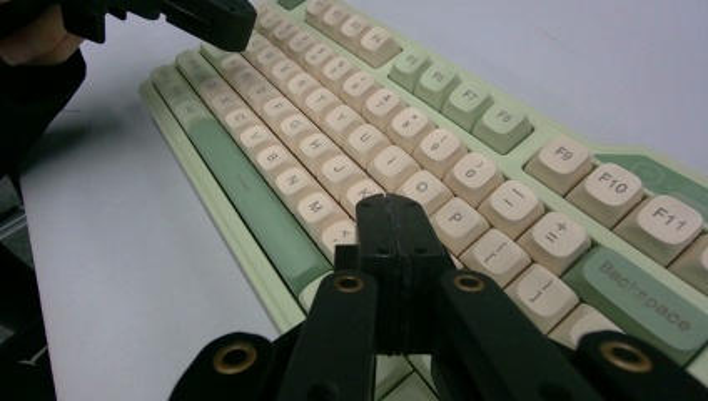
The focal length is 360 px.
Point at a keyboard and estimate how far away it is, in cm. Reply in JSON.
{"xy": [318, 121], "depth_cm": 18.8}
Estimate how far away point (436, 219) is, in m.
0.139
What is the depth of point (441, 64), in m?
0.176
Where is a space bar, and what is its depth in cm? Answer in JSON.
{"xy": [301, 263], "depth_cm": 13.8}
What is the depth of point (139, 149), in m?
0.236
